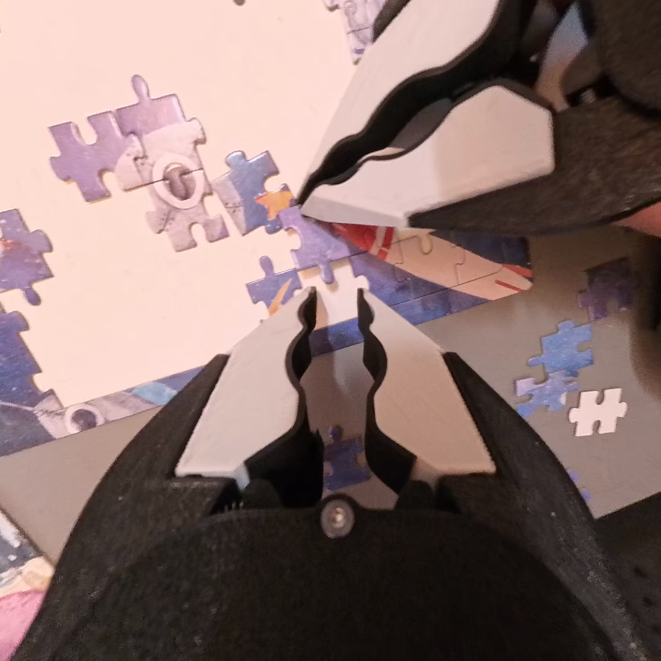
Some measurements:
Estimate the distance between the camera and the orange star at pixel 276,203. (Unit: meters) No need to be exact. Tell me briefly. About 0.15 m from the camera.
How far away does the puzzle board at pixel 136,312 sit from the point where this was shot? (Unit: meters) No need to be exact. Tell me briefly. Around 0.16 m.
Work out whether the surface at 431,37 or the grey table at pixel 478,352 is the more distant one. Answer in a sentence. The farther one is the grey table at pixel 478,352.
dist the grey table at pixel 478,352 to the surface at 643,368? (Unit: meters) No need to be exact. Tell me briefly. Close to 0.11 m.
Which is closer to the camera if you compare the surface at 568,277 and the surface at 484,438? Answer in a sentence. I'd say the surface at 484,438.
